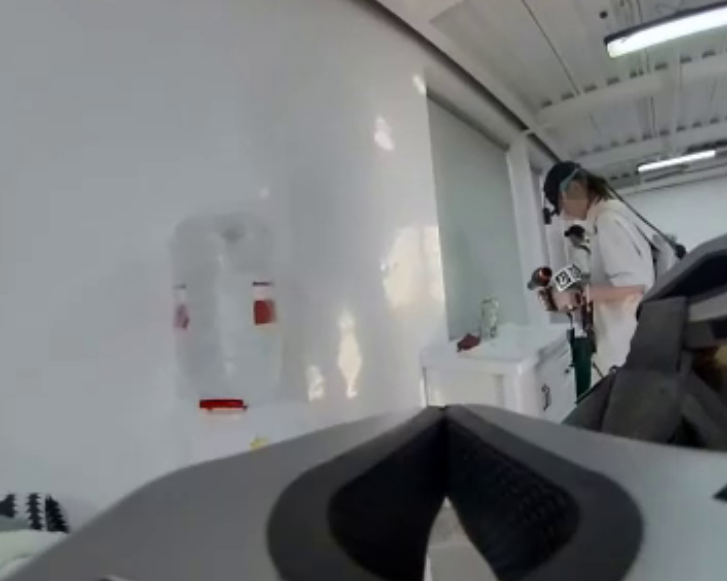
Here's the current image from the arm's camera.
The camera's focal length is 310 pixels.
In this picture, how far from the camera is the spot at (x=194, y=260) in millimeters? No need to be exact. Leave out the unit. 655
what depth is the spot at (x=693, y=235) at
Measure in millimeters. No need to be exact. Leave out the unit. 2340
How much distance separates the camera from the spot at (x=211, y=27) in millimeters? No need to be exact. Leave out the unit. 796
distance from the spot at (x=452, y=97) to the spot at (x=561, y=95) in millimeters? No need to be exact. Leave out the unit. 1115
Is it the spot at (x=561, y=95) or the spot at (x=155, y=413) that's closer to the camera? spot at (x=155, y=413)
